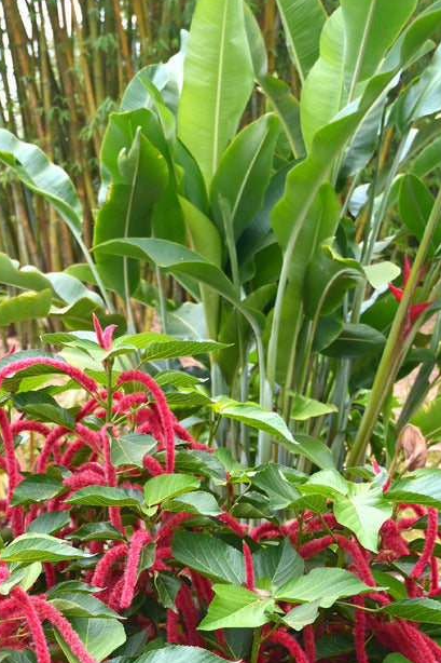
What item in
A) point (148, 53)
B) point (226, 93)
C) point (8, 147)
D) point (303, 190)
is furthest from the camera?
point (148, 53)

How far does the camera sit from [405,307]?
1.44 meters

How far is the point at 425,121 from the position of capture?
71.5 inches

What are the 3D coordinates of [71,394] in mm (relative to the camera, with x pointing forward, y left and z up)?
(2795, 397, -169)

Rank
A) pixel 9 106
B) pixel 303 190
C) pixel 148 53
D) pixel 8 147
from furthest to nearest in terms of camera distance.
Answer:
pixel 9 106
pixel 148 53
pixel 8 147
pixel 303 190

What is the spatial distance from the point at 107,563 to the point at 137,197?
642 millimetres

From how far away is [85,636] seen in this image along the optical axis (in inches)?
30.5

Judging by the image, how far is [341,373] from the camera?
1.63 meters

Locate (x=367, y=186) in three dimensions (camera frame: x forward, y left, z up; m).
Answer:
(1.93, -0.26, 0.25)

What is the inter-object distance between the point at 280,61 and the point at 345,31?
10.4ft

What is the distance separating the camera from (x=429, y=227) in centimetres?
141

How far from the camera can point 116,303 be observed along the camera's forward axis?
10.5 feet

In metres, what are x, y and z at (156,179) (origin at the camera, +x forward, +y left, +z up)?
(1.39, 0.08, 0.19)

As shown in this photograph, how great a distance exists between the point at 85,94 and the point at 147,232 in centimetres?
332

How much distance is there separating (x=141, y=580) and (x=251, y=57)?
88cm

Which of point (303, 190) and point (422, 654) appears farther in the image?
point (303, 190)

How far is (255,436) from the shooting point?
150 cm

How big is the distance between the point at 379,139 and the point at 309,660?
0.90 meters

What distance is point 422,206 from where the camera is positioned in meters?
1.56

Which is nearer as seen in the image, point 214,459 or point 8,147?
point 214,459

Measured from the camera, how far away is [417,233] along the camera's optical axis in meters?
1.59

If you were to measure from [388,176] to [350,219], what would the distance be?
89 millimetres

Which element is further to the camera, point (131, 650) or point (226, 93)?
point (226, 93)
